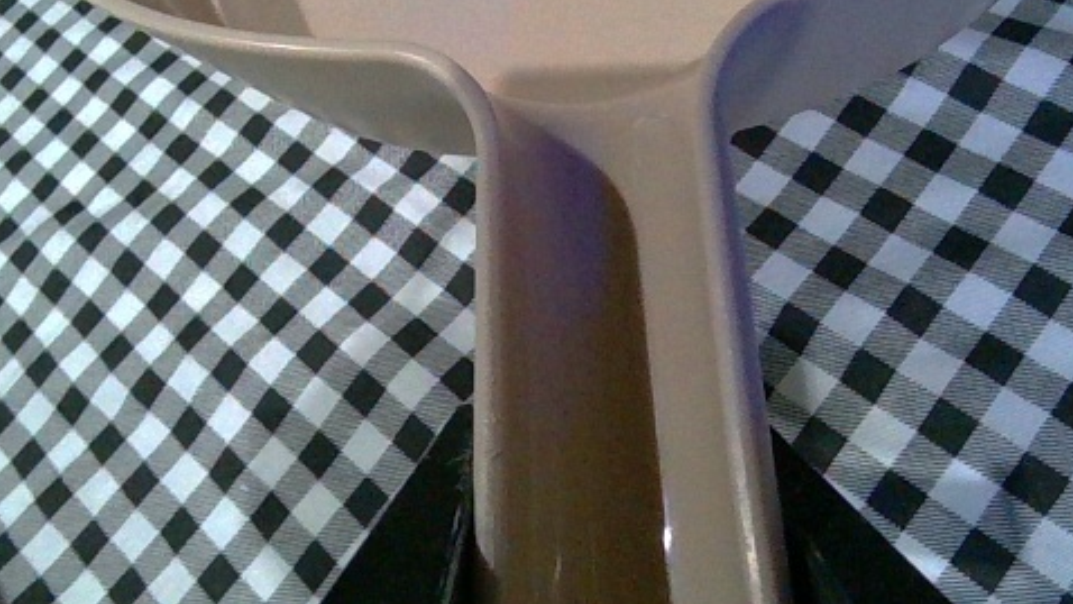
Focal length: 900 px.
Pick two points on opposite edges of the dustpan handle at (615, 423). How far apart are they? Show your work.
True size ≈ 2.6 cm
Endpoints: (477, 423), (762, 423)
Apparent size = 762 − 477 = 285 px
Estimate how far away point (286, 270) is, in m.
0.270
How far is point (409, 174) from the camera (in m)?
0.272
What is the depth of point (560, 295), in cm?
9.8
